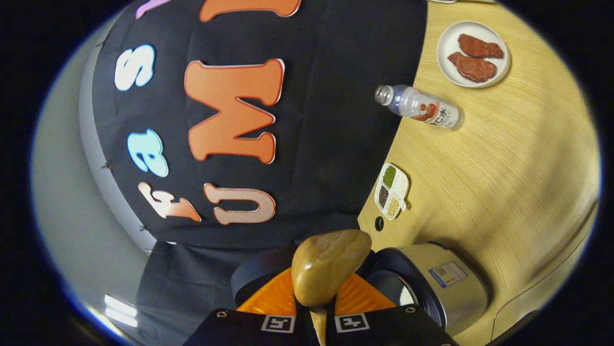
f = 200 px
The depth of the red label located at 420,106 is 26 centimetres.
The point at 344,167 lies at roughly 66 centimetres from the camera.
Looking through the camera, the point at 258,316 is about 6 centimetres away.
From the point at 468,166 to the red label located at 420,106 it is 17 centimetres.
